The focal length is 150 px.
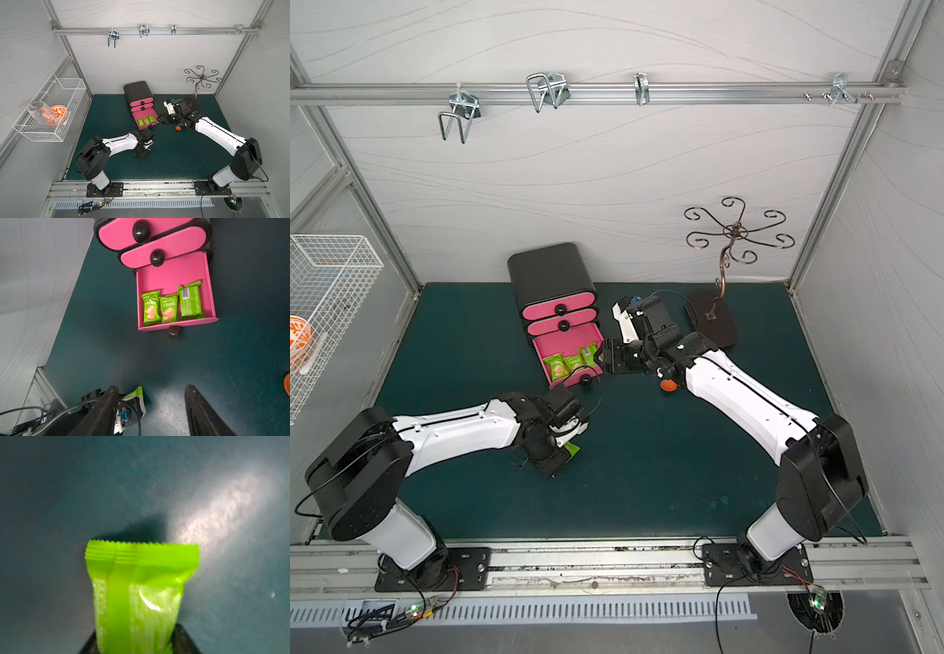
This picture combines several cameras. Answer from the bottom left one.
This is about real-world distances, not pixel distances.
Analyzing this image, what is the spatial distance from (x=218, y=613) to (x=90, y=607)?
83 millimetres

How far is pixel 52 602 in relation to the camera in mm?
89

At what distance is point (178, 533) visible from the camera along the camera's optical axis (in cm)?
7.8

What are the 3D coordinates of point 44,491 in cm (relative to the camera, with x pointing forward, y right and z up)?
(6.9, -4.7, 2.3)

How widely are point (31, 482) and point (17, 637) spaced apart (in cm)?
9.6

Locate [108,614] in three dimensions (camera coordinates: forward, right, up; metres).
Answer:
(0.065, -0.016, -0.029)

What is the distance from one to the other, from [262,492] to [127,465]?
2.56 inches

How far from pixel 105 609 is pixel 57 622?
2.08 inches

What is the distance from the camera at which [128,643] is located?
6.5 centimetres

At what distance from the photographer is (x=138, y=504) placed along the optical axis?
0.072 meters

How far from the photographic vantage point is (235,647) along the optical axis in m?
0.109

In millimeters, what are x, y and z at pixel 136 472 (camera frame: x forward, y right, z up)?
(68, -4, 31)

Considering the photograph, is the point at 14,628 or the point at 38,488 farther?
the point at 14,628

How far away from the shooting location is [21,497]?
2.73 inches

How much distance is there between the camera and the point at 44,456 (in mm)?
64

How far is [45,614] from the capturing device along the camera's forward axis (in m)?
0.092

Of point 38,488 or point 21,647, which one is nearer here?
point 38,488

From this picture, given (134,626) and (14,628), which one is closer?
(134,626)

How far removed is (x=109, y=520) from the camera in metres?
0.075

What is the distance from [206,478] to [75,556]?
75mm
